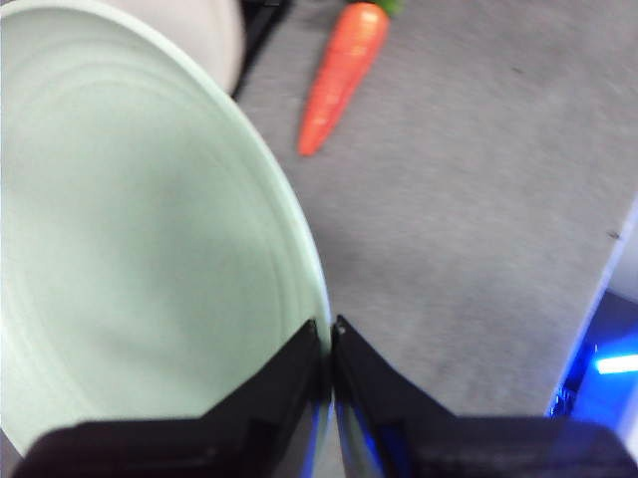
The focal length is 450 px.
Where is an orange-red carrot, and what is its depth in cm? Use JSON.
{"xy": [360, 32], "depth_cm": 39.2}
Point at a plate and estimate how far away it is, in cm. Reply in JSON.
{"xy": [162, 268], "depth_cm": 16.4}
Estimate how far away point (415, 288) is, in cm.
36.6
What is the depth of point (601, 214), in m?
0.356
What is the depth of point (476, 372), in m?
0.344
